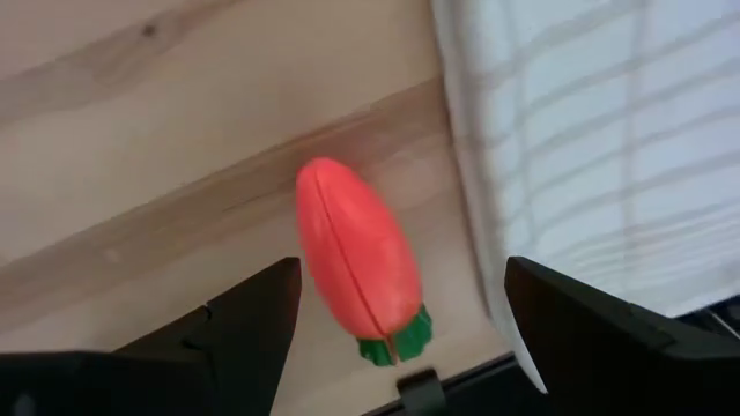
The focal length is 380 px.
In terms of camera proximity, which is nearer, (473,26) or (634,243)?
(473,26)

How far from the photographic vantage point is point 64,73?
101mm

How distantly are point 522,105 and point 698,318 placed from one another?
0.607 feet

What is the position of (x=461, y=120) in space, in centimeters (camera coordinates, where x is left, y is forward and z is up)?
(-3.0, 12.7, 3.1)

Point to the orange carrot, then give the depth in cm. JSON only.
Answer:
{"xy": [360, 265], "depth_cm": 12.2}

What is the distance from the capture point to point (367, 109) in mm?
126

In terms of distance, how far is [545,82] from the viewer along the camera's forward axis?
0.395 ft

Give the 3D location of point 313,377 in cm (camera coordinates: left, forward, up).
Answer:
(3.2, 20.1, -8.9)

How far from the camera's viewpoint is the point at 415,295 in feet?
0.449

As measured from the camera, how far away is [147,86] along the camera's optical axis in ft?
0.352

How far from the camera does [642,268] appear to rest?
18.1 cm

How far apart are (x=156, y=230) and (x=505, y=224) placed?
0.428 ft

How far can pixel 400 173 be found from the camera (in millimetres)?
144

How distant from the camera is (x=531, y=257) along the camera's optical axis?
6.47 inches

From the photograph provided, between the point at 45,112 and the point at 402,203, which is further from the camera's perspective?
the point at 402,203

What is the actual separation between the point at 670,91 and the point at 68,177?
0.208 m

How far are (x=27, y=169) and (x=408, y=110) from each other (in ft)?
0.397

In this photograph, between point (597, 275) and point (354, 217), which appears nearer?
point (354, 217)
